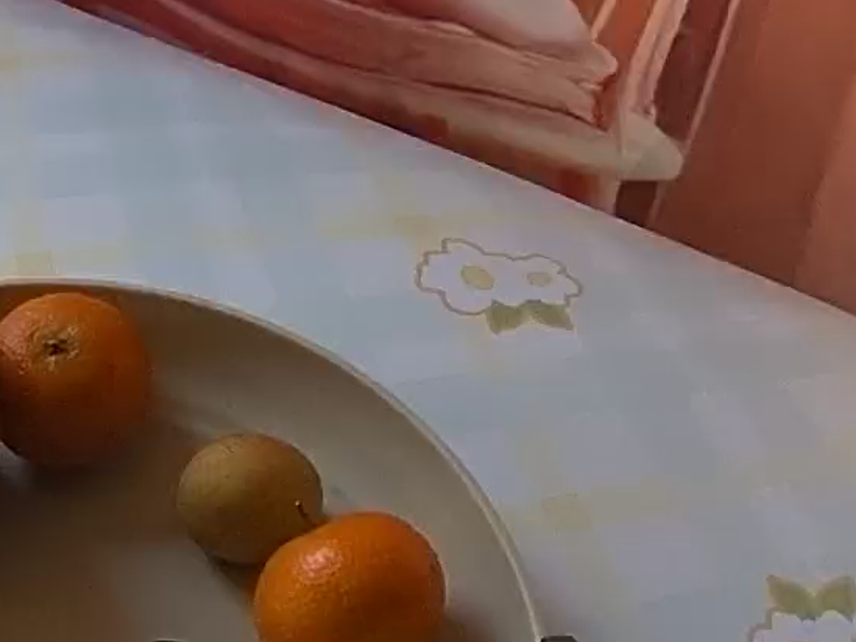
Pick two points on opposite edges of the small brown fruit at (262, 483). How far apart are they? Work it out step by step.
Real span ≈ 2.9 cm
Opposite edges: (191, 538), (303, 453)
Apparent span = sqrt((303 - 191)^2 + (538 - 453)^2) = 141 px
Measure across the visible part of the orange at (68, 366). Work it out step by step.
Real span ≈ 3.8 cm
Opposite edges: (52, 293), (92, 468)
Apparent span = sqrt((92 - 52)^2 + (468 - 293)^2) = 180 px
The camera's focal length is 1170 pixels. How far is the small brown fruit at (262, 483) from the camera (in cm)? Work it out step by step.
Depth = focal length * real span / apparent span = 1170 * 2.9 / 141 = 24.1 cm
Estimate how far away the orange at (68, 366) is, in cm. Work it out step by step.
Depth = focal length * real span / apparent span = 1170 * 3.8 / 180 = 24.7 cm
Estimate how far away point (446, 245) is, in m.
0.331
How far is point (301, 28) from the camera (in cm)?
47.5
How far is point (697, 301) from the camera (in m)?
0.328
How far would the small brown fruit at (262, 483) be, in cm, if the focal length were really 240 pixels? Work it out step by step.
Depth = focal length * real span / apparent span = 240 * 2.9 / 141 = 4.9 cm
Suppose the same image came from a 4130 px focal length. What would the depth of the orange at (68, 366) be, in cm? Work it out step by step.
Depth = focal length * real span / apparent span = 4130 * 3.8 / 180 = 87.2 cm
